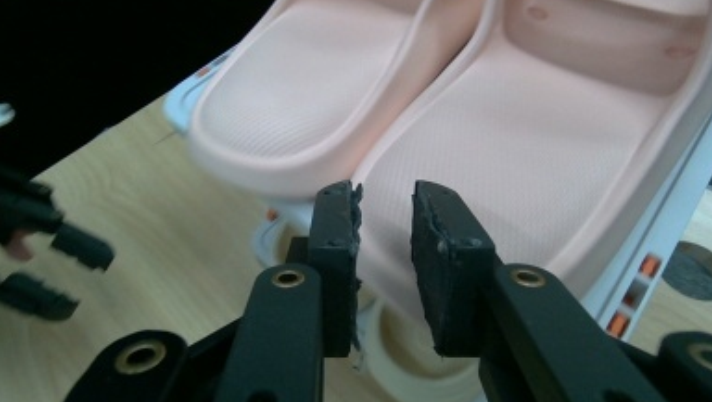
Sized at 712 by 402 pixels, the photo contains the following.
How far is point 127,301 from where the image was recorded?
342 mm

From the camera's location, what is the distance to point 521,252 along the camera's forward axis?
12.5 centimetres

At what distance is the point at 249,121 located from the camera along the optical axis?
0.553 feet

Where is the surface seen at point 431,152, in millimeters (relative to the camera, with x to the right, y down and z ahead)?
(29, -19, 158)

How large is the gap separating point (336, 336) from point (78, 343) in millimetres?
342

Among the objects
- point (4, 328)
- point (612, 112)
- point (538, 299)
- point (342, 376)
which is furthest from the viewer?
point (4, 328)

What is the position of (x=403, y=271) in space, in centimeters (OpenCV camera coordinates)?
(1.3, 2.0, 11.6)

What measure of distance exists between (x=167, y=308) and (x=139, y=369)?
12.43 inches

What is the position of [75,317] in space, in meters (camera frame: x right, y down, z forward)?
(-0.239, 0.099, 0.338)

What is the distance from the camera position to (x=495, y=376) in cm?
7.0

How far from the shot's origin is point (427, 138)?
0.163 metres

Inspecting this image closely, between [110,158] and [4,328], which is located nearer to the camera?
[4,328]

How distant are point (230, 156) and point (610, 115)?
15.3 centimetres

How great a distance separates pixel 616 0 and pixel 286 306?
0.198 m

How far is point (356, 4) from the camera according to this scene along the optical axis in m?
0.216

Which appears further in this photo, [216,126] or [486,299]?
[216,126]

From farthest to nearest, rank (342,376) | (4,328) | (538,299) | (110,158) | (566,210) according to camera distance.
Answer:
1. (110,158)
2. (4,328)
3. (342,376)
4. (566,210)
5. (538,299)

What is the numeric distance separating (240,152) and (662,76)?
0.178 m

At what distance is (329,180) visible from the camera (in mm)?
162

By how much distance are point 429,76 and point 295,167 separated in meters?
0.078

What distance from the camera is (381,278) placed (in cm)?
11.8

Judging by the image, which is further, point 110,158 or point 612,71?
point 110,158

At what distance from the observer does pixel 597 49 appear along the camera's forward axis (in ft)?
0.587
